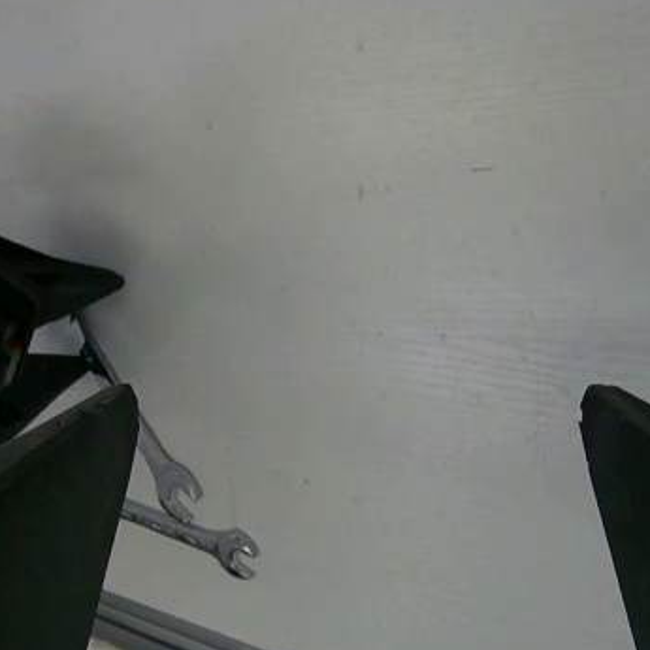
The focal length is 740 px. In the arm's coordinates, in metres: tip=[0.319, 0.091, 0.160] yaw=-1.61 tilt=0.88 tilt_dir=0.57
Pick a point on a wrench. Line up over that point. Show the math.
Wrench: pixel (228, 545)
Spot straight below the gripper: (608, 286)
Offset right in the picture ~ -0.213 m
Offset up in the picture ~ -0.171 m
Picture right, in the arm's axes = (cos(yaw), sin(yaw)) = (cos(-1.61), sin(-1.61)) = (-0.039, -0.999)
Picture up, in the arm's axes = (-sin(yaw), cos(yaw)) = (0.999, -0.039)
Move = offset right * picture right + offset up * picture up = -0.213 * (-0.039, -0.999) + (-0.171) * (0.999, -0.039) = (-0.163, 0.219) m
Goal = tip + move = (0.319, 0.091) + (-0.163, 0.219) = (0.156, 0.310) m
Distance to move = sqrt((-0.163)**2 + 0.219**2) = 0.273 m
Lined up before the move (within 0.02 m)? 0.273 >= 0.02, so no
